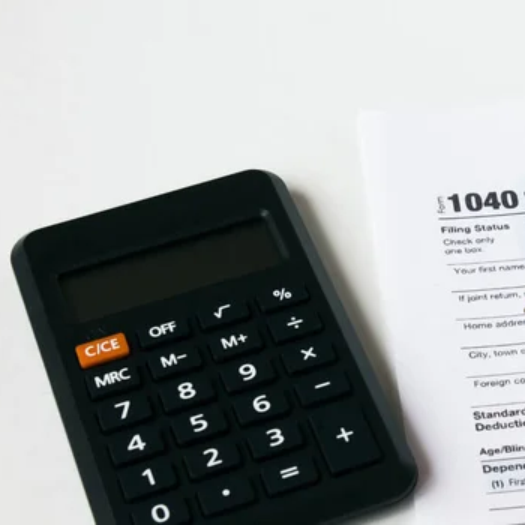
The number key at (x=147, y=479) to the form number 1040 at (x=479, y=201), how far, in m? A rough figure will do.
0.11 meters
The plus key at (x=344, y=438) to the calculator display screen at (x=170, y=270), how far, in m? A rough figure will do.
0.06 meters
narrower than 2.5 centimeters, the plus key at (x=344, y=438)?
yep
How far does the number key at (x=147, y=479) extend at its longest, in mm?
11 millimeters
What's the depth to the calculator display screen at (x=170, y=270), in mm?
334 millimeters
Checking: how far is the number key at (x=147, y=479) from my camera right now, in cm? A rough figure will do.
30 centimeters
